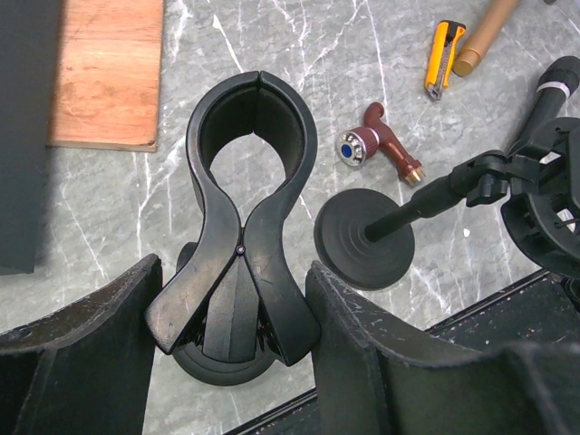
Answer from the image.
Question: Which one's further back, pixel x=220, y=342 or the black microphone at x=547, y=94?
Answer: I think the black microphone at x=547, y=94.

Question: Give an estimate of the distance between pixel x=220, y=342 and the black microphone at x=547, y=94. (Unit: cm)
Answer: Straight line: 59 cm.

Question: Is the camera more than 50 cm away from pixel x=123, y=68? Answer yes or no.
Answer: No.

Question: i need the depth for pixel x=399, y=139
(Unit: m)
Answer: About 0.49 m from the camera.

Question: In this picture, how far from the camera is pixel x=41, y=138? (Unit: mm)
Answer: The depth is 330 mm.

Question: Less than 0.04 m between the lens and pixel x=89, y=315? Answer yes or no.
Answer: No.

